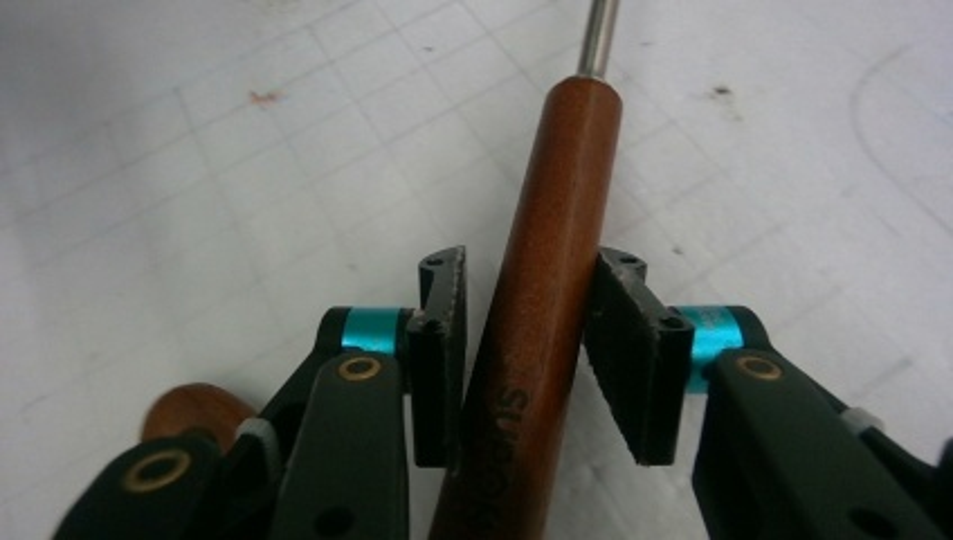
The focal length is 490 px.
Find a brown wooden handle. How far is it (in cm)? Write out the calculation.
Pixel: (551, 259)
Edges: (492, 304), (581, 326)
Size in pixels = sqrt((581 - 492)**2 + (326 - 304)**2) = 92 px
Actual size ~ 1.5 cm
Distance = focal length * actual size / size in pixels = 490 * 1.5 / 92 = 8.0 cm
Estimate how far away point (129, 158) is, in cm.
15.0
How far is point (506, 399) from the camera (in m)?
0.075
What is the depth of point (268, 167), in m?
0.144
